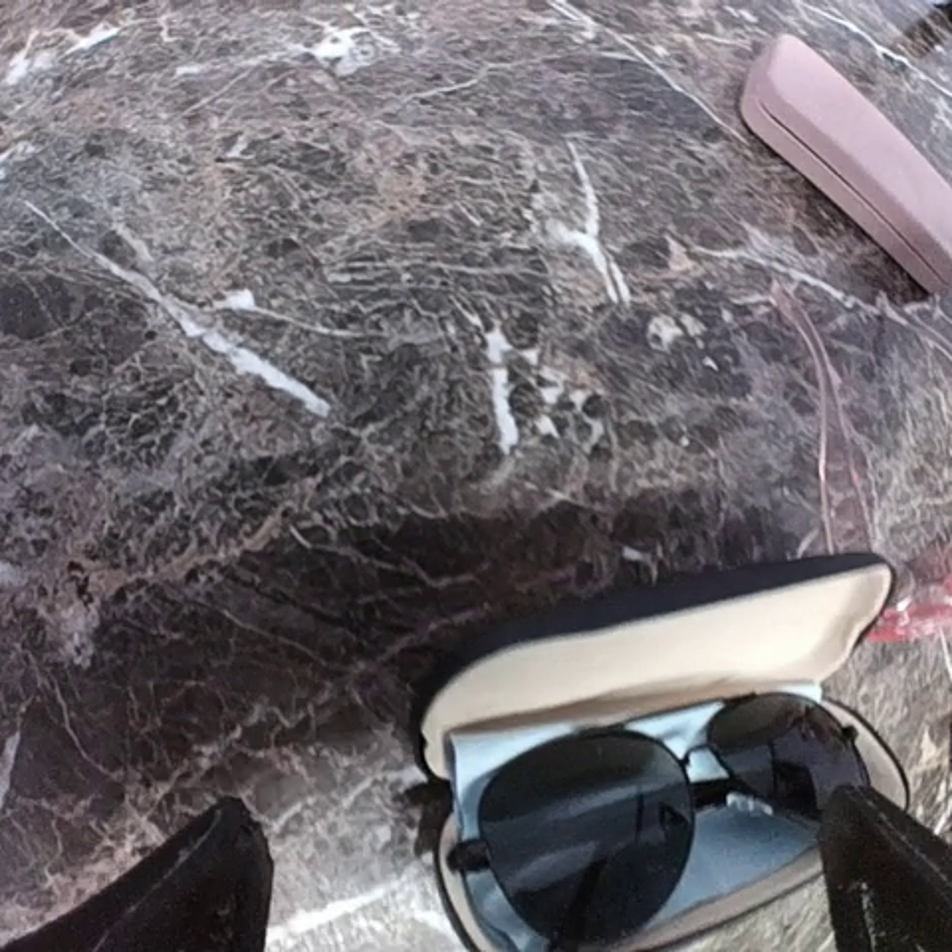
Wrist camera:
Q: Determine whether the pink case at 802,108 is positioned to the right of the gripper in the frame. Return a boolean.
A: true
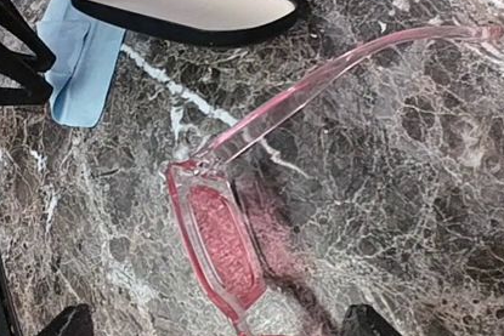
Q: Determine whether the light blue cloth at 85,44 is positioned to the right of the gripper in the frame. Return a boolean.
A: false
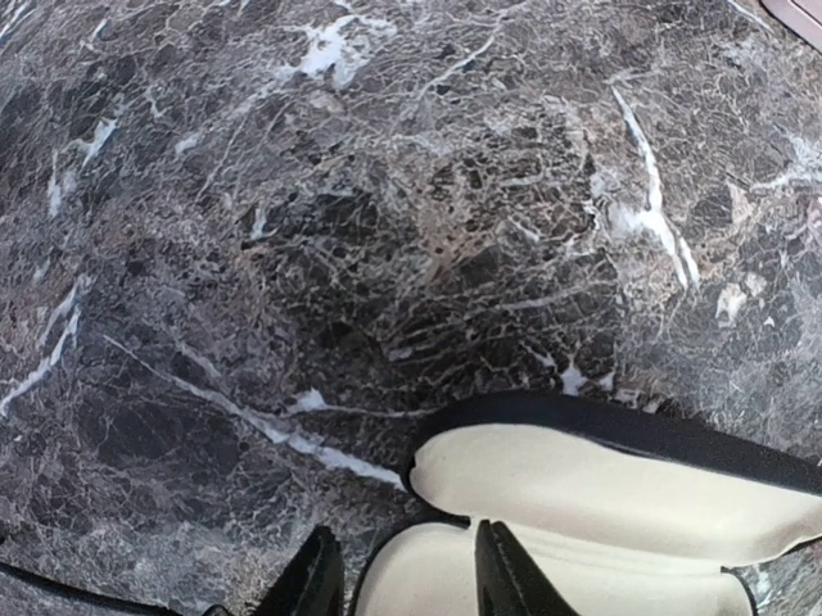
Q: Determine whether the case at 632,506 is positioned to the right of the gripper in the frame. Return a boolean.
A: true
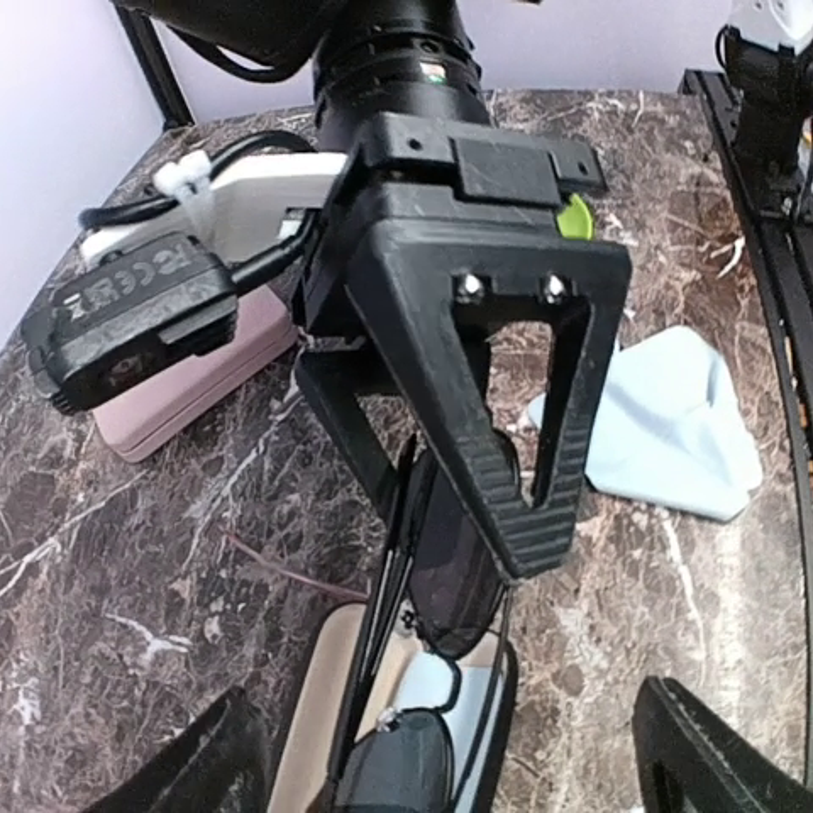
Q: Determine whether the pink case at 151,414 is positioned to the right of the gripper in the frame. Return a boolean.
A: false
